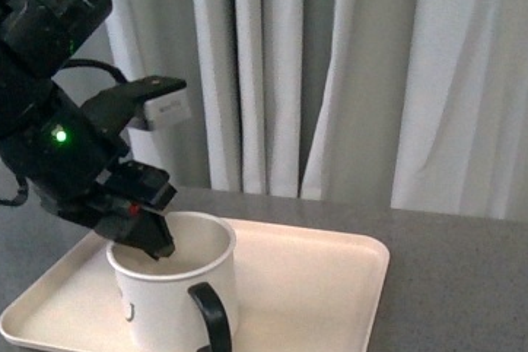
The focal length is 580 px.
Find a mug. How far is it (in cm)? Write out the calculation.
Pixel: (180, 297)
Edges: (121, 292), (235, 287)
Size in the image = sqrt((235 - 121)^2 + (292 - 287)^2) = 114 px
Real size: about 8.2 cm
Depth = focal length * real size / size in the image = 580 * 8.2 / 114 = 41.7 cm
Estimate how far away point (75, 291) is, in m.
0.539
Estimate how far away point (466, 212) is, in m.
0.644
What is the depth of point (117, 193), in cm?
39.5
